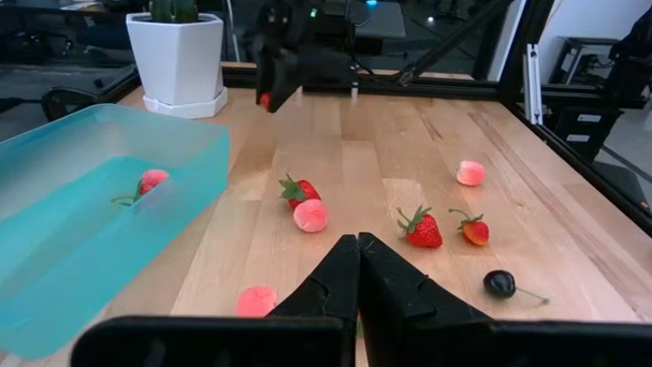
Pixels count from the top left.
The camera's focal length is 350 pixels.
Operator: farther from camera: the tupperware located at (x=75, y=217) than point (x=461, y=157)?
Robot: no
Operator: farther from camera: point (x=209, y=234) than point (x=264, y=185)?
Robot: no
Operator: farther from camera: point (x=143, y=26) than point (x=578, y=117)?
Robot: no
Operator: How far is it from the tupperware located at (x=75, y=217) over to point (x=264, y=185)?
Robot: 195 millimetres
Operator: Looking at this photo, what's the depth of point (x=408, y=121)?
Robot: 599 millimetres
